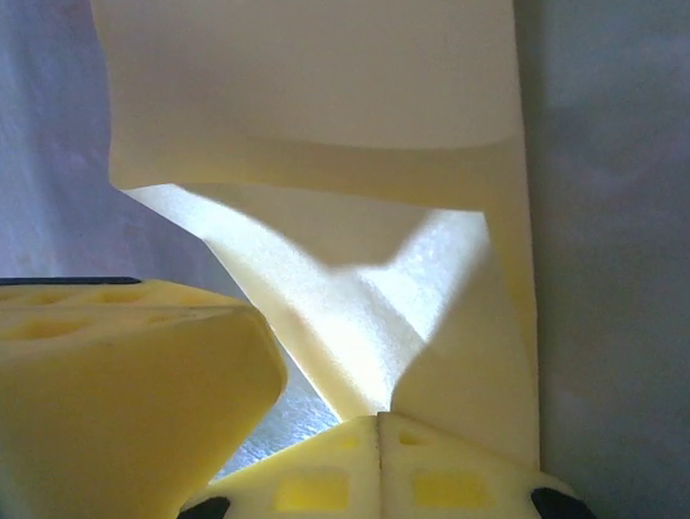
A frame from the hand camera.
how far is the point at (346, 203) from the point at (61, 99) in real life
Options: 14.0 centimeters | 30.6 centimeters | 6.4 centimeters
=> 14.0 centimeters
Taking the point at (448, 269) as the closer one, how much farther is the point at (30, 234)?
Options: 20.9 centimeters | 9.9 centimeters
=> 20.9 centimeters
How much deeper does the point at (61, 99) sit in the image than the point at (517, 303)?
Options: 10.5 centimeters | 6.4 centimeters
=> 10.5 centimeters
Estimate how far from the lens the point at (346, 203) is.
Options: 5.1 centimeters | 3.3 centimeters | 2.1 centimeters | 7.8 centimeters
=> 7.8 centimeters
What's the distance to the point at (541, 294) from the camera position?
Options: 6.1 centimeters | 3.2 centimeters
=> 6.1 centimeters
